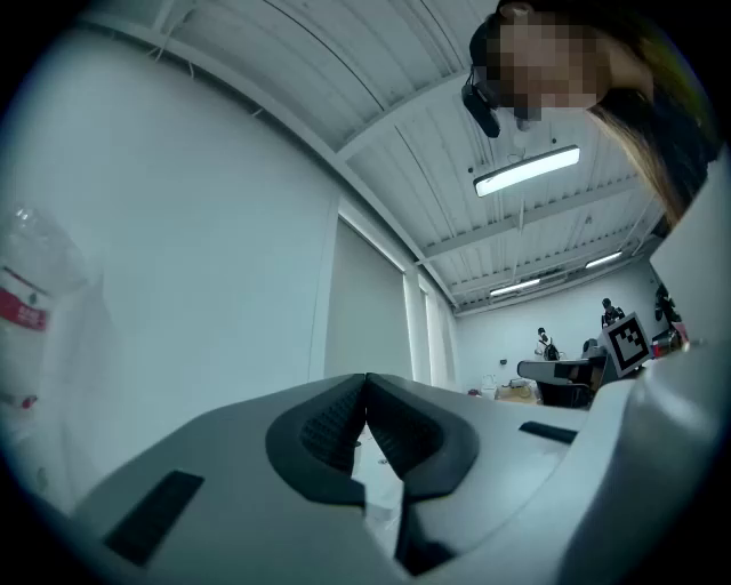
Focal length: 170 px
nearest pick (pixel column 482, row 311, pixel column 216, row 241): pixel column 216, row 241
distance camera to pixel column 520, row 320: 3.86 meters
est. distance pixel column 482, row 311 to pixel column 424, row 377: 3.52 meters
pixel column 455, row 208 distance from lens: 2.00 meters
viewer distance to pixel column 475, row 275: 3.62 meters
